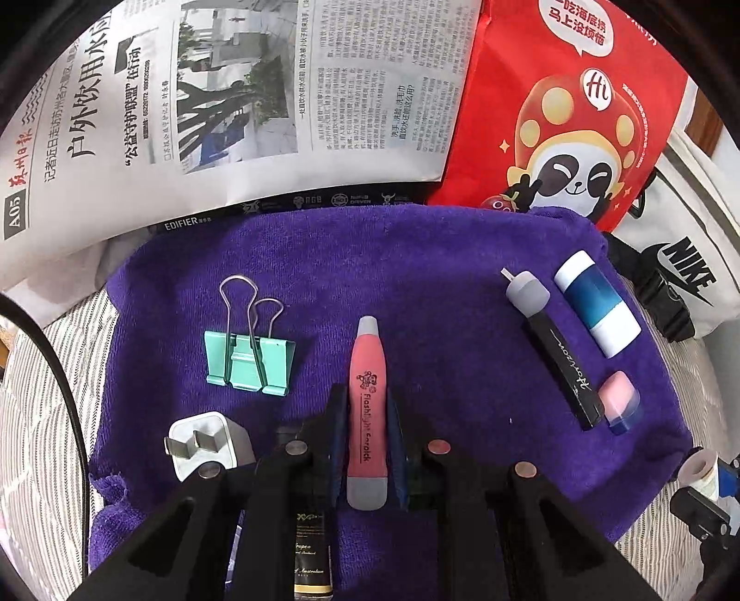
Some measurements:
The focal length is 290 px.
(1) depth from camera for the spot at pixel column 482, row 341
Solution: About 150 mm from the camera.
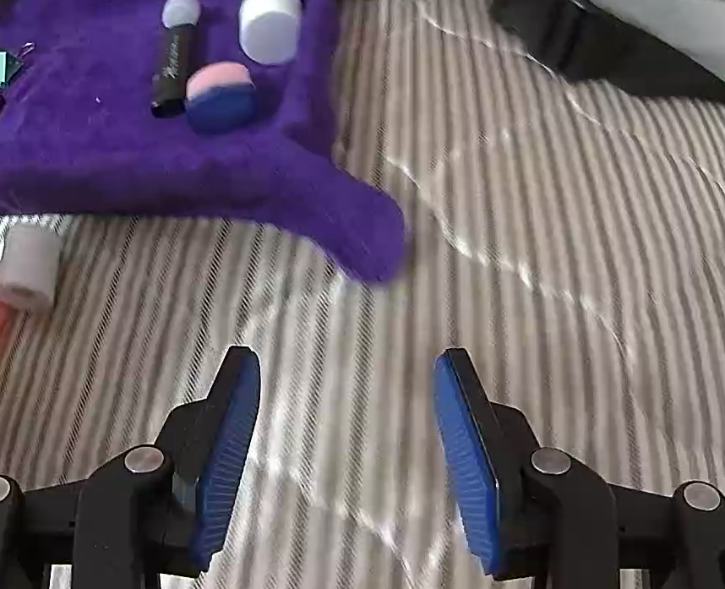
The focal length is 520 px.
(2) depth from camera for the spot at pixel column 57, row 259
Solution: About 208 mm from the camera.
